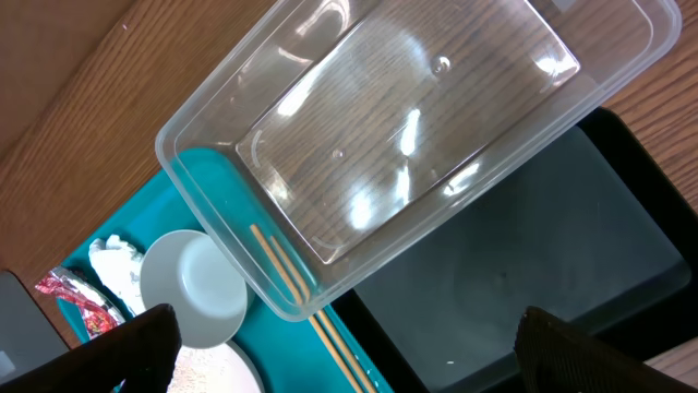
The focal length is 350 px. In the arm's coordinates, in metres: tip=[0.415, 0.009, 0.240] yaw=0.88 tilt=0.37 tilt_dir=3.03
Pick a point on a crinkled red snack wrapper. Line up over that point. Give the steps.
Crinkled red snack wrapper: at (61, 284)
Going straight down, the gripper lands at: (401, 202)
Offset right in the picture ≈ -0.373 m
Offset up in the picture ≈ -0.101 m
Picture right, in the arm's axes = (cos(yaw), sin(yaw)) = (cos(0.88), sin(0.88)) = (0.637, 0.771)
Picture up, in the arm's axes = (-sin(yaw), cos(yaw)) = (-0.771, 0.637)
Move = offset right * picture right + offset up * picture up = -0.373 * (0.637, 0.771) + (-0.101) * (-0.771, 0.637) = (-0.160, -0.352) m
Target = tip + move = (0.415, 0.009) + (-0.160, -0.352) = (0.255, -0.343) m
Distance to move = sqrt((-0.160)^2 + (-0.352)^2) = 0.387 m
Lined up before the move (within 0.02 m)? 0.387 >= 0.02, so no
